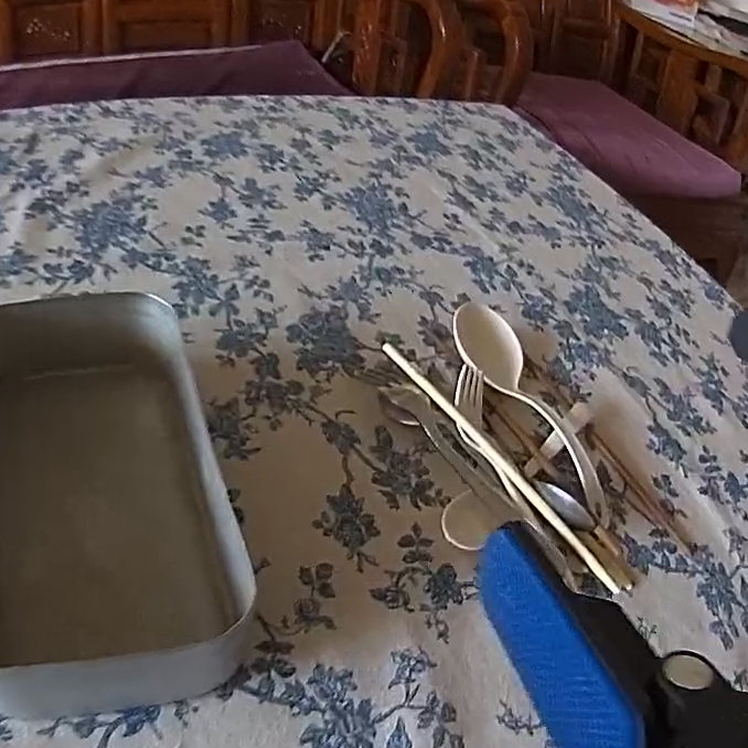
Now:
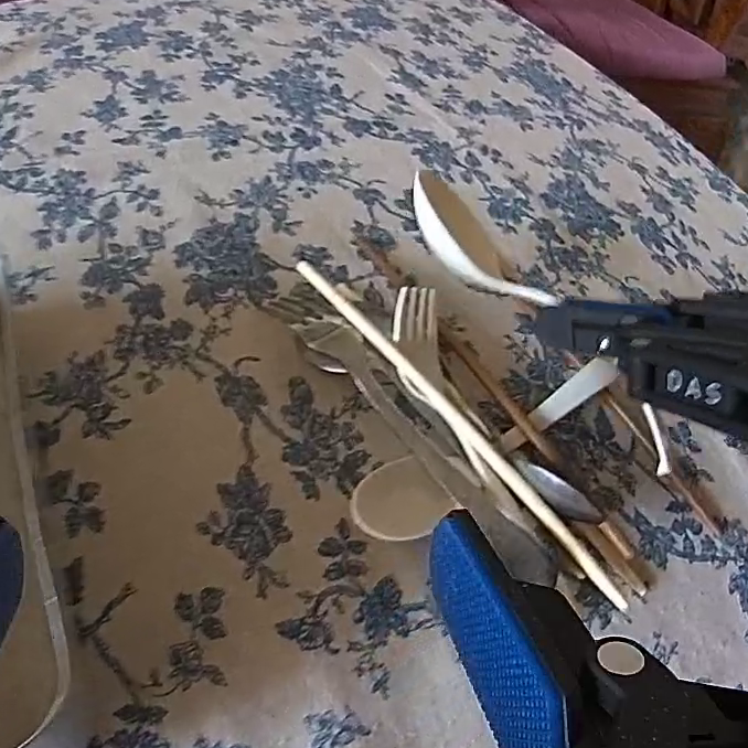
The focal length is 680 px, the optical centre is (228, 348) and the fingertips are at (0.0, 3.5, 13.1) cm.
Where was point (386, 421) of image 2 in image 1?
[446, 459]
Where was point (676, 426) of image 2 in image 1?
[662, 477]
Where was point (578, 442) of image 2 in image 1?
[584, 484]
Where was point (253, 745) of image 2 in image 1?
[355, 670]
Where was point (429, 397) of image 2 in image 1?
[479, 445]
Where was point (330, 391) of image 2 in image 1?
[405, 437]
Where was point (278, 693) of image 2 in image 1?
[372, 636]
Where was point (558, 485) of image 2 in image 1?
[570, 504]
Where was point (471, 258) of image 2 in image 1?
[508, 351]
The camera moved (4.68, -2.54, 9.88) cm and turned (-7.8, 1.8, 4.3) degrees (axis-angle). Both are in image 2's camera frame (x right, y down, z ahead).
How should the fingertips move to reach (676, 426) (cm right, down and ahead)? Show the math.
In image 1: (662, 477)
Lens distortion: too large to triangulate
Depth ~ 26.7 cm
Right of the camera ~ 21.0 cm
Down from the camera ~ 3.7 cm
From the fingertips = (right, down, depth) - fingertips = (21.0, 3.7, 26.7) - (0.0, 3.5, 13.1) = (21.0, 0.2, 13.6) cm
Between the fingers? no
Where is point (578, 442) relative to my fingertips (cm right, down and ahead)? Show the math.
In image 1: (584, 484)
Lens distortion: too large to triangulate
Depth ~ 26.2 cm
Right of the camera ~ 15.0 cm
Down from the camera ~ 4.1 cm
From the fingertips = (right, down, depth) - fingertips = (15.0, 4.1, 26.2) - (0.0, 3.5, 13.1) = (15.0, 0.6, 13.1) cm
Between the fingers? no
